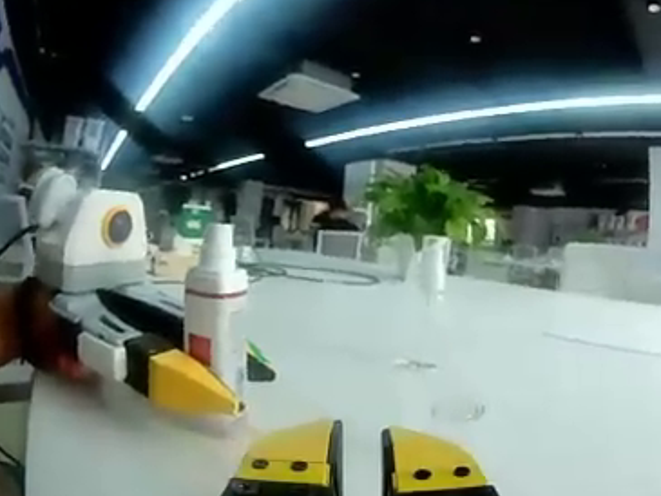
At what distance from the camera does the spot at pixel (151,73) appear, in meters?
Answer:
Maybe 3.883 m.
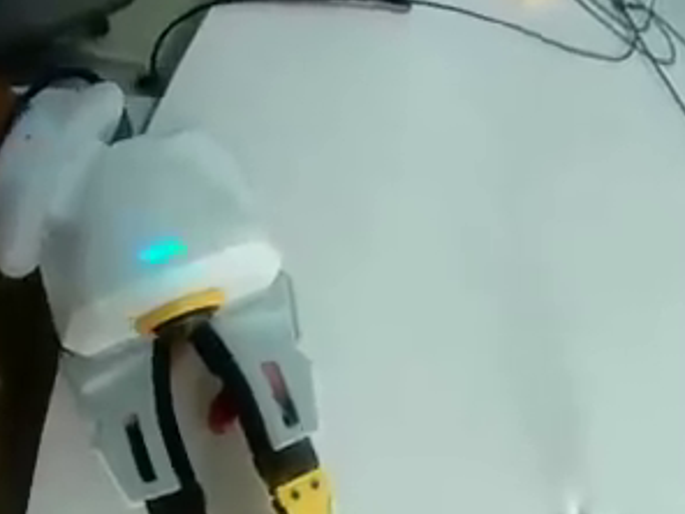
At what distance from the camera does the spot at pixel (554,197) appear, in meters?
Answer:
Maybe 0.355 m.
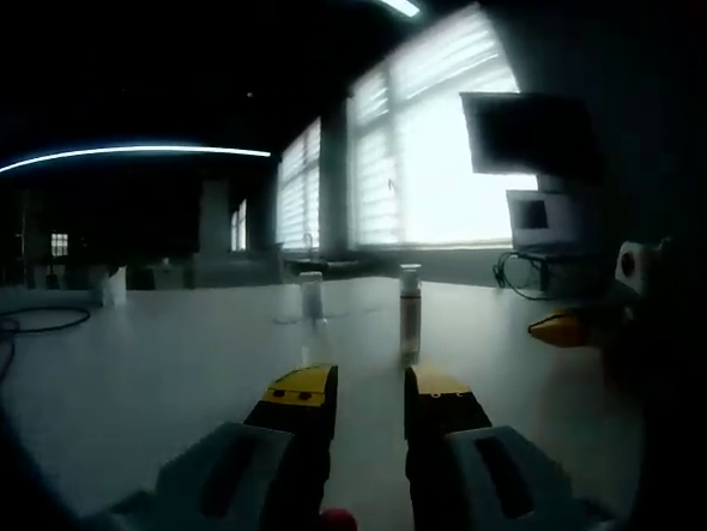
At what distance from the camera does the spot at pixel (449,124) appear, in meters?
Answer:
Maybe 1.425 m.
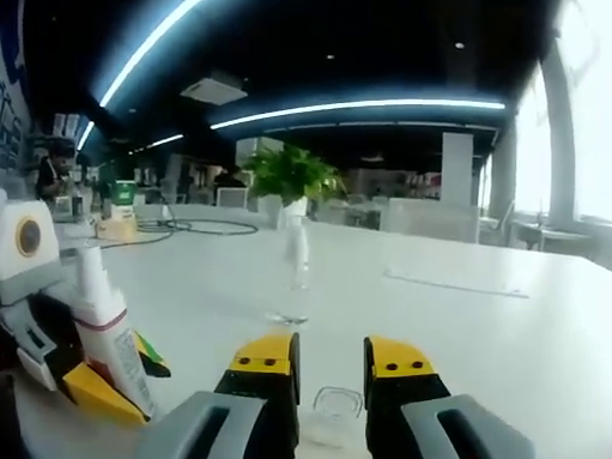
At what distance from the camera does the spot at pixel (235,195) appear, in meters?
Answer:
Maybe 3.255 m.
